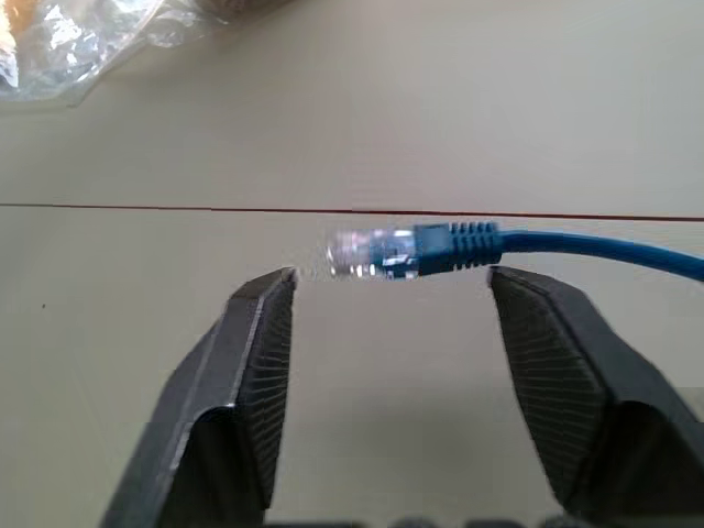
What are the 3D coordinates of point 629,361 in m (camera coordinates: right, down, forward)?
(0.041, 0.014, 0.063)

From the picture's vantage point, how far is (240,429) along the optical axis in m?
0.06

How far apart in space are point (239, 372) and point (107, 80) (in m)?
0.32

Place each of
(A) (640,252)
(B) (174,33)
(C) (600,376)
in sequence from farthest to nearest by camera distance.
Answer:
(B) (174,33) → (A) (640,252) → (C) (600,376)

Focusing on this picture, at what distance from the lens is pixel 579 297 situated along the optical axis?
0.250 ft

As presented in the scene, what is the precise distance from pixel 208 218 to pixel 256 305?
0.432 ft

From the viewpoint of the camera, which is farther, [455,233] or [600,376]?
[455,233]

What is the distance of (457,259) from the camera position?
0.314 feet

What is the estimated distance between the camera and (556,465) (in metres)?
0.07

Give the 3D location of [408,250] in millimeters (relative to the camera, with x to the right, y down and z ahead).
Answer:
(14, -3, 97)

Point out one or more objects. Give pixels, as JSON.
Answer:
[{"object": "blue Ethernet cable", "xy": [440, 243]}]

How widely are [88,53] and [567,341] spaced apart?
37.3 centimetres

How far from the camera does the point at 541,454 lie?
0.08m

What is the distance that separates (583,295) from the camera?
0.252 ft

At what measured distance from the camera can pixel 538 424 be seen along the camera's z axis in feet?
0.25

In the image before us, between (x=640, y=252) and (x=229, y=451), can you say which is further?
(x=640, y=252)

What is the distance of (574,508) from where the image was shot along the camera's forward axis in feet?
0.23

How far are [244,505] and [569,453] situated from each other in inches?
2.01
